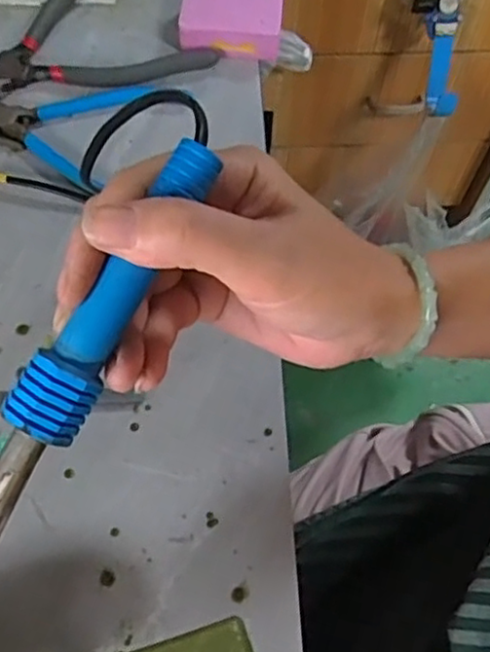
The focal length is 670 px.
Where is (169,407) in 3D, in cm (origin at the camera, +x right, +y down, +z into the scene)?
(-4.3, 4.7, 38.6)

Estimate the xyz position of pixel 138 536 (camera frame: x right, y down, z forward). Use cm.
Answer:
(-5.6, 11.1, 35.5)

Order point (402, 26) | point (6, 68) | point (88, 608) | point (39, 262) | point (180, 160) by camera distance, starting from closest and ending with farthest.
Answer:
point (180, 160)
point (88, 608)
point (39, 262)
point (6, 68)
point (402, 26)

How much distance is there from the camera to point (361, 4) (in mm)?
704

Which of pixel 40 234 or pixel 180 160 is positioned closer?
pixel 180 160

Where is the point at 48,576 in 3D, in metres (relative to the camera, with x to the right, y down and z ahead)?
(-0.101, 0.129, 0.348)

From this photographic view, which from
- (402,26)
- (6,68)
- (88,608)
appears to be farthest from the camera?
(402,26)

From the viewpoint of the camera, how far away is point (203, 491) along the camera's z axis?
364mm

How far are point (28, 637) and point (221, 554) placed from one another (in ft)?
0.335

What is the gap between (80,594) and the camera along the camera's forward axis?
344 millimetres

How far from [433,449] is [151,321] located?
0.316 meters

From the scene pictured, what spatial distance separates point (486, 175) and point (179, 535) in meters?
0.778

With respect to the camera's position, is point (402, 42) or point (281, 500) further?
point (402, 42)

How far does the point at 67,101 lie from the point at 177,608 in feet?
1.131

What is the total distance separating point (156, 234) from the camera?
208 mm

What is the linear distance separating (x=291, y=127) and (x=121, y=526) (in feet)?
2.135

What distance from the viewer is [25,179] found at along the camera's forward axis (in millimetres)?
449

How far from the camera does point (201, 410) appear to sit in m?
0.386

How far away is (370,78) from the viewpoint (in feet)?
2.593

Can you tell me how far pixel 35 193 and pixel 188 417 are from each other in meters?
0.187

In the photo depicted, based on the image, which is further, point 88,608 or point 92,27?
point 92,27

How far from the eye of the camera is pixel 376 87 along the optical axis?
2.617 ft

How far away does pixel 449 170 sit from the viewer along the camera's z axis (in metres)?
0.946
